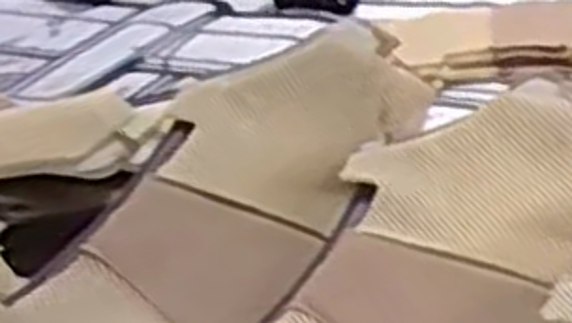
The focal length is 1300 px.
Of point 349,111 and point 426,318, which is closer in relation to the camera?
point 426,318

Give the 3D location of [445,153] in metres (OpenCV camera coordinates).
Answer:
(0.084, -0.005, 0.682)

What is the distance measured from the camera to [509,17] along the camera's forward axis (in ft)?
3.817

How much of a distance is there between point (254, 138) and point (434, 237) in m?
0.135

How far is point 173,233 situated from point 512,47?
1.616ft

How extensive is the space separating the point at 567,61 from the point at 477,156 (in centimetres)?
42.2

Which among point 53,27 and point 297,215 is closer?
point 297,215

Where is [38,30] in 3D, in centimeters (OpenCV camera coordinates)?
(-26.7, -14.1, 143.5)

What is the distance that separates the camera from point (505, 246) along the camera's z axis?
642mm

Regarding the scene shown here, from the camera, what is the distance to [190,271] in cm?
68.9

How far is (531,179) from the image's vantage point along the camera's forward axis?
0.659 metres

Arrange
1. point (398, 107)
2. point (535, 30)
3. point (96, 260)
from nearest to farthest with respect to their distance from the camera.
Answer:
point (96, 260) < point (398, 107) < point (535, 30)

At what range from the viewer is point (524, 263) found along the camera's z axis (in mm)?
635

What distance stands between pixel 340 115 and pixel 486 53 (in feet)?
1.292

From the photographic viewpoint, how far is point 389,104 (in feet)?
2.406

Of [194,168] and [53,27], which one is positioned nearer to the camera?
[194,168]

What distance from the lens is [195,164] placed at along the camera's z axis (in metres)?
0.738

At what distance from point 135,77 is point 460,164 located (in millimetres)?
638

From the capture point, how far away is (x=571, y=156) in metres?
0.655

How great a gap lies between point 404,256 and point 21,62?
81.8cm

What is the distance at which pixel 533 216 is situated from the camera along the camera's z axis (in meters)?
0.656

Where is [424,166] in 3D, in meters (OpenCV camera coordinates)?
(0.073, 0.002, 0.679)

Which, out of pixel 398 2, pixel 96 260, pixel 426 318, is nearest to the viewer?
pixel 426 318
